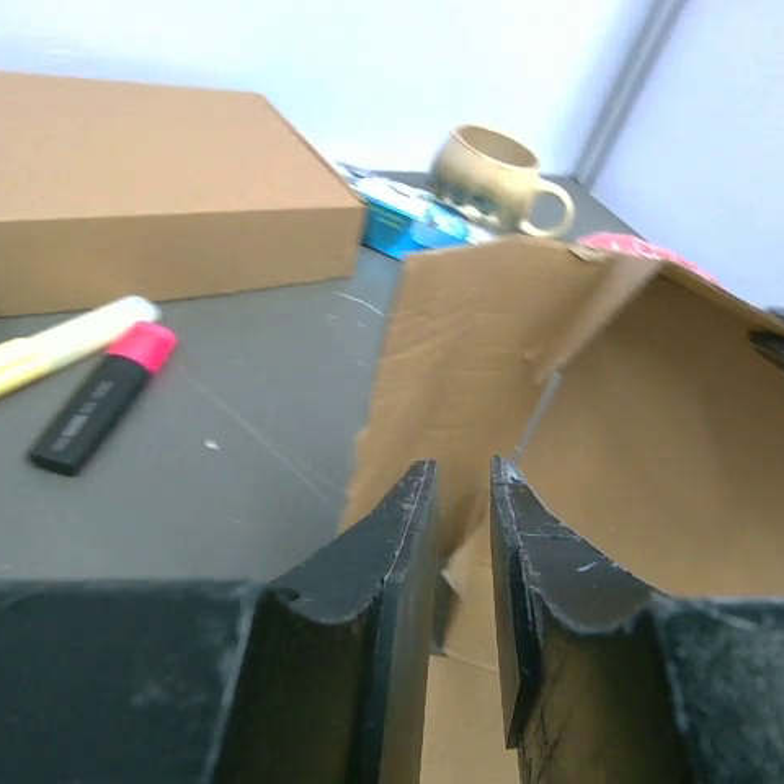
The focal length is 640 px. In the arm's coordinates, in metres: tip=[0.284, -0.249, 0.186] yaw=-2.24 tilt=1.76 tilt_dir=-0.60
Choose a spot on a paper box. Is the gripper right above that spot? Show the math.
Paper box: pixel (680, 449)
Spot straight below the gripper: (324, 761)
Offset right in the picture ≈ 0.130 m
Offset up in the picture ≈ 0.118 m
Picture right, in the arm's axes = (cos(yaw), sin(yaw)) = (cos(-2.24), sin(-2.24)) = (-0.620, -0.784)
Picture up, in the arm's axes = (-sin(yaw), cos(yaw)) = (0.784, -0.620)
Move = offset right * picture right + offset up * picture up = 0.130 * (-0.620, -0.784) + 0.118 * (0.784, -0.620) = (0.012, -0.175) m
New position = tip + move = (0.284, -0.249) + (0.012, -0.175) = (0.296, -0.424) m
Length of the move = sqrt(0.012^2 + (-0.175)^2) = 0.175 m
Lined up (within 0.02 m)? 0.175 >= 0.02, so no
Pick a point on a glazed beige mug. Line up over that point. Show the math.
Glazed beige mug: pixel (487, 178)
Spot straight below the gripper: (324, 761)
Offset right in the picture ≈ 0.043 m
Offset up in the picture ≈ 0.441 m
Picture right, in the arm's axes = (cos(yaw), sin(yaw)) = (cos(-2.24), sin(-2.24)) = (-0.620, -0.784)
Picture up, in the arm's axes = (-sin(yaw), cos(yaw)) = (0.784, -0.620)
Move = offset right * picture right + offset up * picture up = 0.043 * (-0.620, -0.784) + 0.441 * (0.784, -0.620) = (0.319, -0.307) m
New position = tip + move = (0.284, -0.249) + (0.319, -0.307) = (0.603, -0.556) m
Length of the move = sqrt(0.319^2 + (-0.307)^2) = 0.443 m
Already lined up (within 0.02 m)? 0.443 >= 0.02, so no
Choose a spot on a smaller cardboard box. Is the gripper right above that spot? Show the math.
Smaller cardboard box: pixel (84, 191)
Spot straight below the gripper: (324, 761)
Offset right in the picture ≈ -0.202 m
Offset up in the picture ≈ 0.249 m
Picture right, in the arm's axes = (cos(yaw), sin(yaw)) = (cos(-2.24), sin(-2.24)) = (-0.620, -0.784)
Picture up, in the arm's axes = (-sin(yaw), cos(yaw)) = (0.784, -0.620)
Move = offset right * picture right + offset up * picture up = -0.202 * (-0.620, -0.784) + 0.249 * (0.784, -0.620) = (0.320, 0.004) m
New position = tip + move = (0.284, -0.249) + (0.320, 0.004) = (0.604, -0.245) m
Length of the move = sqrt(0.320^2 + 0.004^2) = 0.320 m
Lined up (within 0.02 m)? 0.320 >= 0.02, so no
